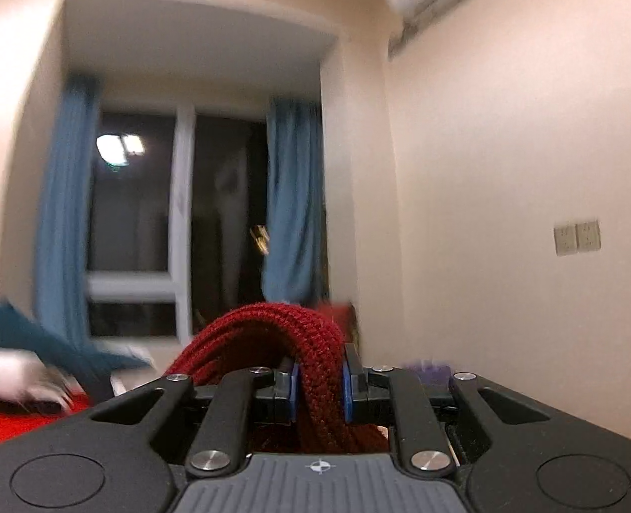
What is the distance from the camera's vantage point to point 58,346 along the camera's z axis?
0.799 m

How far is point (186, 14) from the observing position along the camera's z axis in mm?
1572

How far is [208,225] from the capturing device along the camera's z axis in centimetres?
227.9

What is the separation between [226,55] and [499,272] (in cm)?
187.7

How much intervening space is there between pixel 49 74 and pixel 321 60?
5.062 feet

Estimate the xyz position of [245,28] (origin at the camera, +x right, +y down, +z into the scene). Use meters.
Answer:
(-0.380, -1.233, 1.744)

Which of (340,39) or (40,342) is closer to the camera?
(40,342)

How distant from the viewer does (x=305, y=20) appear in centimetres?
172.5

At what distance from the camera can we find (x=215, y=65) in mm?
2058

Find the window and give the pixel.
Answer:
[175, 223]

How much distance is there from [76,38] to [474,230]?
2.237 metres

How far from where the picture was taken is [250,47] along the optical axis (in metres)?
1.912

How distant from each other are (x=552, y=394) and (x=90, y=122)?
103.66 inches

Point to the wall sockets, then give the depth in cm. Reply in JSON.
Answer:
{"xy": [576, 238], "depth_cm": 95.2}

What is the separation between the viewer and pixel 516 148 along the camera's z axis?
1.146 metres

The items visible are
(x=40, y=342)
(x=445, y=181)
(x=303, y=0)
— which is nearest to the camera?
(x=40, y=342)

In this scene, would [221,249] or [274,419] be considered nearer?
[274,419]

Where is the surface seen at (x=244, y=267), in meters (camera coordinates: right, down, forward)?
(-0.444, 0.070, 2.334)

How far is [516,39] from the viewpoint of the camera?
109.6 centimetres

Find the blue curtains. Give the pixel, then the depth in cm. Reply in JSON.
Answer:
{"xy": [293, 198], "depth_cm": 225.0}
